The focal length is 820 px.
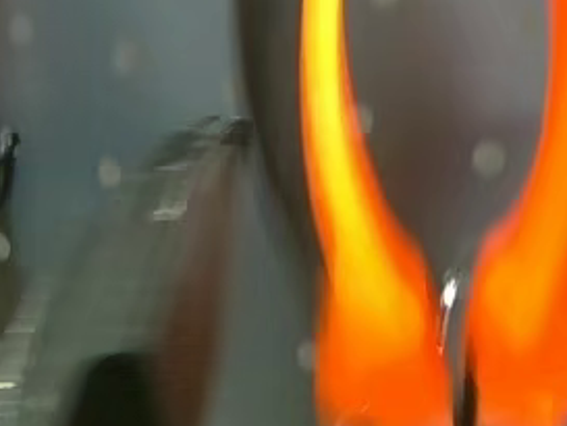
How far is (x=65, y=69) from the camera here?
177 mm

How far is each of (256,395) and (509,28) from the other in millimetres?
94

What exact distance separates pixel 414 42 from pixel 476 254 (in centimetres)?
4.1

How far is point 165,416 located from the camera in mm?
90

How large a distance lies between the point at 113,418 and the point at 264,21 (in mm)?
89

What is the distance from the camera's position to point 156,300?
9.0 cm

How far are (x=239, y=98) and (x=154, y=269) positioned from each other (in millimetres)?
75

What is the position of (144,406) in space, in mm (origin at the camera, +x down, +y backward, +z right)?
(19, -88, -14)

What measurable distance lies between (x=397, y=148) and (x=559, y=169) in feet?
0.129

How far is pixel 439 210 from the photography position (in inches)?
6.06

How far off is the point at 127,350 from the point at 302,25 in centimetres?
8.2

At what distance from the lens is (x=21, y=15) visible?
17.8 cm

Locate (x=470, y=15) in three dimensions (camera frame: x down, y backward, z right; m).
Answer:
(-0.035, -0.141, 0.033)

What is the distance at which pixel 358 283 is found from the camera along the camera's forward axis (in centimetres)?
12.8

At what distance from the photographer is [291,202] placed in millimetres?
163

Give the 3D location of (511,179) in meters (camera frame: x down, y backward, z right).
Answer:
(-0.006, -0.147, 0.042)

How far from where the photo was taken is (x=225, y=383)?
18.4cm

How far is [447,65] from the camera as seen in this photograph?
0.478 ft
